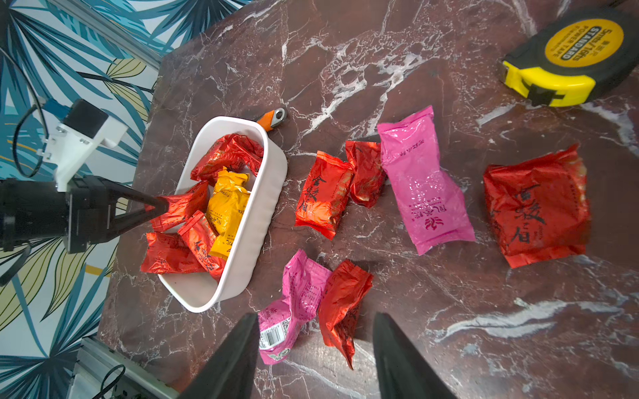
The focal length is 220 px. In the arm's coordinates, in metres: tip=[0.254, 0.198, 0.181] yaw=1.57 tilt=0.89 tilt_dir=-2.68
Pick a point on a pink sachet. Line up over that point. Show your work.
Pink sachet: pixel (429, 196)
Spot straight below the gripper: (392, 294)
Error right in the picture ~ 0.049 m
Error up in the picture ~ 0.083 m
Picture right, in the arm's axes = (cos(yaw), sin(yaw)) = (cos(1.57), sin(1.57)) = (0.001, 1.000)
Picture up, in the arm's axes = (-sin(yaw), cos(yaw)) = (-1.000, 0.001)
Move = error right * picture right + error up * picture up = 0.049 * (0.001, 1.000) + 0.083 * (-1.000, 0.001) = (-0.083, 0.049) m
Target = tip + move = (0.254, 0.198) + (-0.083, 0.049) = (0.171, 0.247) m
Length of the move = sqrt((-0.083)**2 + 0.049**2) = 0.096 m
Lined up before moving (within 0.02 m)? 0.096 >= 0.02, so no
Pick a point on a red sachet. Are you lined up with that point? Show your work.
Red sachet: pixel (535, 192)
Spot straight below the gripper: (392, 294)
Error right in the picture ~ 0.122 m
Error up in the picture ~ 0.077 m
Picture right, in the arm's axes = (cos(yaw), sin(yaw)) = (cos(1.57), sin(1.57)) = (0.001, 1.000)
Picture up, in the arm's axes = (-sin(yaw), cos(yaw)) = (-1.000, 0.001)
Move = error right * picture right + error up * picture up = 0.122 * (0.001, 1.000) + 0.077 * (-1.000, 0.001) = (-0.077, 0.122) m
Target = tip + move = (0.254, 0.198) + (-0.077, 0.122) = (0.177, 0.320) m
Length of the move = sqrt((-0.077)**2 + 0.122**2) = 0.144 m
Lined up (within 0.02 m)? 0.144 >= 0.02, so no
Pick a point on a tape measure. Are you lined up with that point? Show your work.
Tape measure: pixel (577, 59)
Spot straight below the gripper: (392, 294)
Error right in the picture ~ 0.165 m
Error up in the picture ~ 0.171 m
Picture right, in the arm's axes = (cos(yaw), sin(yaw)) = (cos(1.57), sin(1.57)) = (0.001, 1.000)
Picture up, in the arm's axes = (-sin(yaw), cos(yaw)) = (-1.000, 0.001)
Move = error right * picture right + error up * picture up = 0.165 * (0.001, 1.000) + 0.171 * (-1.000, 0.001) = (-0.171, 0.165) m
Target = tip + move = (0.254, 0.198) + (-0.171, 0.165) = (0.083, 0.363) m
Length of the move = sqrt((-0.171)**2 + 0.165**2) = 0.238 m
Lined up (within 0.02 m)? 0.238 >= 0.02, so no
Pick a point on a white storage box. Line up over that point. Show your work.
White storage box: pixel (196, 290)
Spot straight below the gripper: (392, 294)
Error right in the picture ~ -0.269 m
Error up in the picture ~ -0.006 m
Picture right, in the arm's axes = (cos(yaw), sin(yaw)) = (cos(1.57), sin(1.57)) = (0.001, 1.000)
Picture up, in the arm's axes = (-sin(yaw), cos(yaw)) = (-1.000, 0.001)
Move = error right * picture right + error up * picture up = -0.269 * (0.001, 1.000) + (-0.006) * (-1.000, 0.001) = (0.006, -0.269) m
Target = tip + move = (0.254, 0.198) + (0.006, -0.269) = (0.260, -0.071) m
Length of the move = sqrt(0.006**2 + (-0.269)**2) = 0.269 m
Lined up before moving (within 0.02 m)? 0.269 >= 0.02, so no
